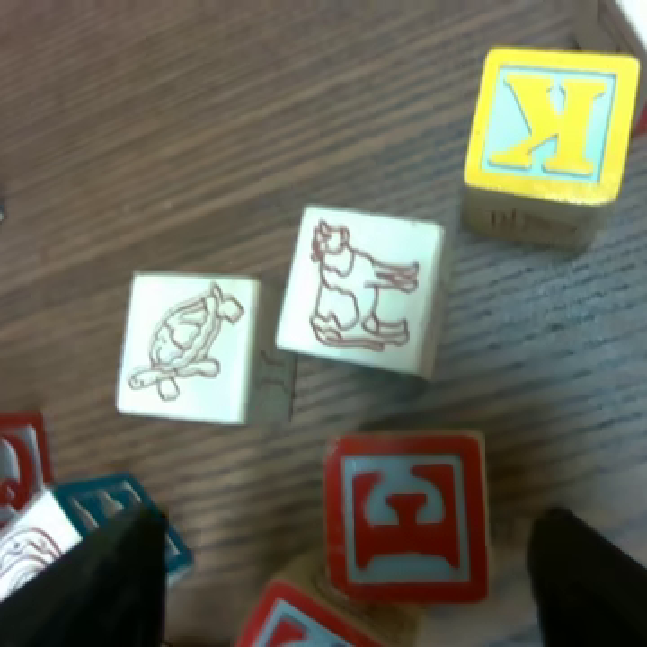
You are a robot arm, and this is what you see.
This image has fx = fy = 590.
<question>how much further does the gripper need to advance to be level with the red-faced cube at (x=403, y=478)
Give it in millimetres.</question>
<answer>about 14 millimetres</answer>
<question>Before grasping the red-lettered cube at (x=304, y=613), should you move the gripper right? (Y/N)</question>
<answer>N</answer>
